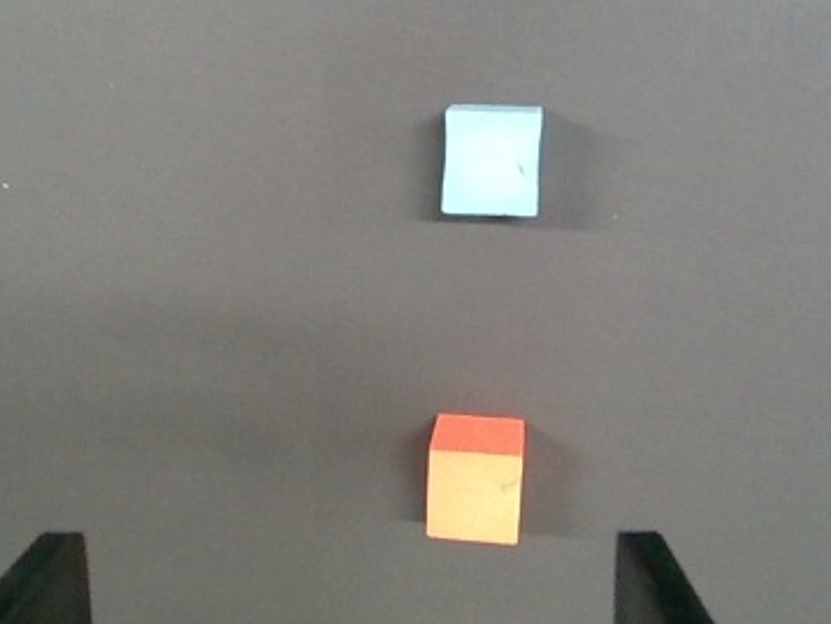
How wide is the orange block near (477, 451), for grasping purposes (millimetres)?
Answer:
60 millimetres
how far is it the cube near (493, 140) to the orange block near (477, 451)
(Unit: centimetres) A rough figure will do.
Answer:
20 centimetres
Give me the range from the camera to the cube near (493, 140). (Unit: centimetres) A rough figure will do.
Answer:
55 centimetres
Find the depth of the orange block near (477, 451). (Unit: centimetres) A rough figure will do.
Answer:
59 centimetres
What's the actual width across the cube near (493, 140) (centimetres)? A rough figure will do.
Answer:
6 centimetres
